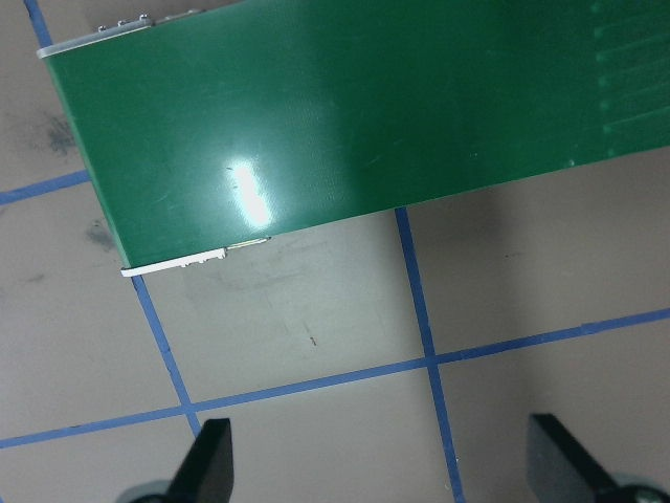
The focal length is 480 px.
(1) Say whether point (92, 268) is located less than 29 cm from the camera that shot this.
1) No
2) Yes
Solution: 1
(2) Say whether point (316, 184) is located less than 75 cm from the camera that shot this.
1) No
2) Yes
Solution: 2
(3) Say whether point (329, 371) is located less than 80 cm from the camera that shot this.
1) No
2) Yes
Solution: 2
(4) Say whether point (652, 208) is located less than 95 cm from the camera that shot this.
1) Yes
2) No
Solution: 1
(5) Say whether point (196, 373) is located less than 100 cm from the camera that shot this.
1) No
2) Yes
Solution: 2
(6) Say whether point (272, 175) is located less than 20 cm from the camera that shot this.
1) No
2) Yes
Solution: 1
